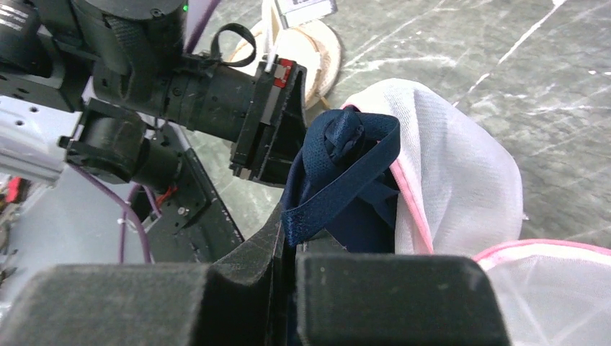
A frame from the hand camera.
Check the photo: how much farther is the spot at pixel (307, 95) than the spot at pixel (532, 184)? 11 centimetres.
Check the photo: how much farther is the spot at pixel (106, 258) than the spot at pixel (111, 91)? 26 centimetres.
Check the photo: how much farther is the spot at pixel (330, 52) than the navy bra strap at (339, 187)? 30 centimetres.
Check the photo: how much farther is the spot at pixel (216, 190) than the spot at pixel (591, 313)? 22 centimetres.
